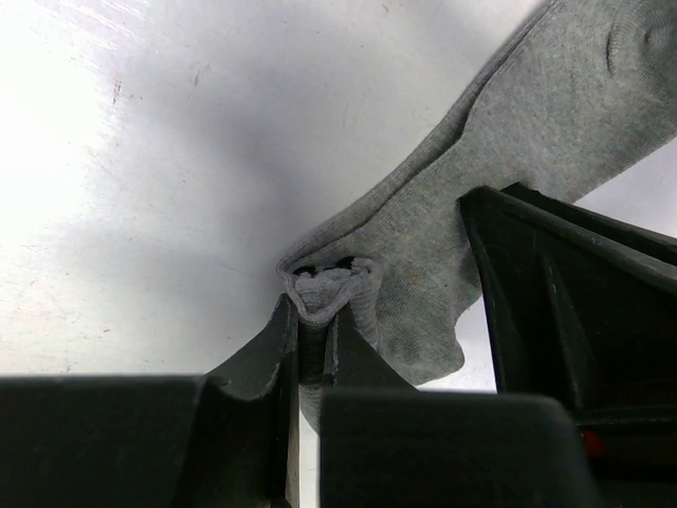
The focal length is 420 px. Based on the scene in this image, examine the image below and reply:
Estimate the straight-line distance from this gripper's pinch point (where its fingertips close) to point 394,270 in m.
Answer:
0.03

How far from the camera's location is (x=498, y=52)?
0.458 ft

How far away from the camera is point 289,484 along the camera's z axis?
2.78 inches

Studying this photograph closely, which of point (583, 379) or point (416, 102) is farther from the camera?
point (416, 102)

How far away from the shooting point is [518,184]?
158 millimetres

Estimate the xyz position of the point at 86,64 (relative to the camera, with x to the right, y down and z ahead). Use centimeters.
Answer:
(-6.4, -4.9, 10.4)

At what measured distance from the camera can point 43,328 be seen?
0.14 m

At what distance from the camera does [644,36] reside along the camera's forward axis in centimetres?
14.5

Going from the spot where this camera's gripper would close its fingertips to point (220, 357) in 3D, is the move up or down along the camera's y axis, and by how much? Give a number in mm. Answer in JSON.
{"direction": "down", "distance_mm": 23}

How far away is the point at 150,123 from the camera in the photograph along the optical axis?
11.5 cm

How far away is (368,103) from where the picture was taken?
0.438ft

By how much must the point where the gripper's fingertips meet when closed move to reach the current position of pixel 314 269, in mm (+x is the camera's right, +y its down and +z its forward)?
(-2, -13, 3)

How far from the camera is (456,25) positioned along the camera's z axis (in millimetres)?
130

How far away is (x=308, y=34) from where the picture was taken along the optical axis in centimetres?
11.7

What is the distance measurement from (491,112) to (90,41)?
12.2 centimetres

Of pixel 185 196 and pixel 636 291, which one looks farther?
pixel 185 196

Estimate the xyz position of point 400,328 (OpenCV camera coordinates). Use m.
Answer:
(0.026, 0.030, 0.172)

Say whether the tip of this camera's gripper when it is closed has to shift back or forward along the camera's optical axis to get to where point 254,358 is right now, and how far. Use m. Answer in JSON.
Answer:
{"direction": "back", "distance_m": 0.060}

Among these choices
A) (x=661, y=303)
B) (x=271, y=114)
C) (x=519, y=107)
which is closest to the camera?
(x=661, y=303)

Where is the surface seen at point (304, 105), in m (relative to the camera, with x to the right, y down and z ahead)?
(-0.010, -0.047, 0.127)

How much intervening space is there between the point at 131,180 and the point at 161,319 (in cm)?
5.3

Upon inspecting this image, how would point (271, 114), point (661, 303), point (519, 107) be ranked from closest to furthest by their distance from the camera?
point (661, 303), point (271, 114), point (519, 107)

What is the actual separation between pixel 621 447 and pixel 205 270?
5.22 inches

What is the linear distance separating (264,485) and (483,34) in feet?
0.47

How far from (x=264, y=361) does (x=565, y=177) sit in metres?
0.15

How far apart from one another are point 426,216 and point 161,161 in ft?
0.30

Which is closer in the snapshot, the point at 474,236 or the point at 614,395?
the point at 614,395
